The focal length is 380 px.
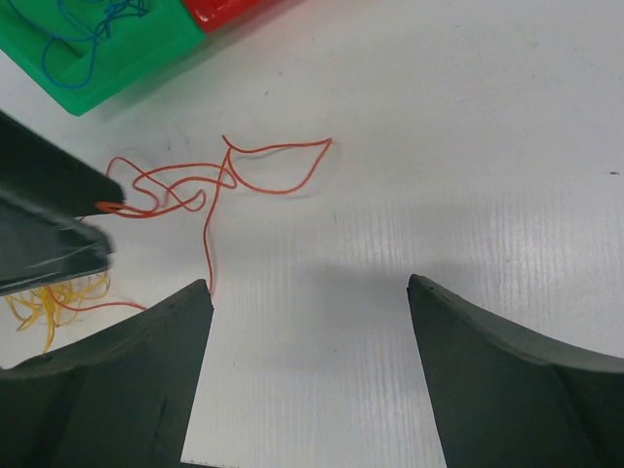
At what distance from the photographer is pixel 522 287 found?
0.695ft

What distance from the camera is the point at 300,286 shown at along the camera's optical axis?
0.25m

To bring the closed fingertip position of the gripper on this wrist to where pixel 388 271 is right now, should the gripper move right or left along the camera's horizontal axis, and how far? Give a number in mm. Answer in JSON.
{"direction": "right", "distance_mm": 48}

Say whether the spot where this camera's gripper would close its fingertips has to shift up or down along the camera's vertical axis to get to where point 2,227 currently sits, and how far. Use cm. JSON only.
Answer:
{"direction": "up", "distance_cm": 2.1}

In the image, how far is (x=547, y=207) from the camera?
20.9 cm

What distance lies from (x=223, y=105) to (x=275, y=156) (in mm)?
57

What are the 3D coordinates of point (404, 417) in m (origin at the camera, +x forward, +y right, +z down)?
(0.228, 0.055, 0.108)

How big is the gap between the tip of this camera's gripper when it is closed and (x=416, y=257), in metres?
0.10

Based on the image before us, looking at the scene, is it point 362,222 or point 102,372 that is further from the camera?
point 362,222

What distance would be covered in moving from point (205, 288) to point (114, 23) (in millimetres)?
273

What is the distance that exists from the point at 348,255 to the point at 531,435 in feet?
0.58

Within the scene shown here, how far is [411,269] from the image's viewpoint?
0.23 meters

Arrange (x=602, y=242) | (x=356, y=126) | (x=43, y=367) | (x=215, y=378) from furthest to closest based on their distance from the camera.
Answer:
(x=215, y=378) → (x=356, y=126) → (x=602, y=242) → (x=43, y=367)

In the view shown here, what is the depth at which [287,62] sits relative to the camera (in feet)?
0.85

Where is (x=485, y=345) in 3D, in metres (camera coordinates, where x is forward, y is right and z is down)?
(0.084, 0.038, 0.024)

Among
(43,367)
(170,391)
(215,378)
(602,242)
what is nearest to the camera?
(43,367)

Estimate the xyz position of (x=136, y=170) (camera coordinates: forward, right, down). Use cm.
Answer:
(29.4, -13.7, -5.4)

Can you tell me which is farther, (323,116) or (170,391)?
(323,116)

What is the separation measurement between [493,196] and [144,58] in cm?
24.4

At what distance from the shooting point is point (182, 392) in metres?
0.11

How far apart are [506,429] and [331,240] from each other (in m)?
0.18

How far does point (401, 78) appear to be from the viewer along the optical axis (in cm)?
23.6

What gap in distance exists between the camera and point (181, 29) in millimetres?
248

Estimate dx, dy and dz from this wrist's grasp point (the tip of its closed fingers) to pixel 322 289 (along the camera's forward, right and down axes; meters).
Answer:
(0.097, 0.007, 0.015)

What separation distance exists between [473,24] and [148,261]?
0.27 meters

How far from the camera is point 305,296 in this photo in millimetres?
249

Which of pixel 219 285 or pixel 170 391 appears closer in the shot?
pixel 170 391
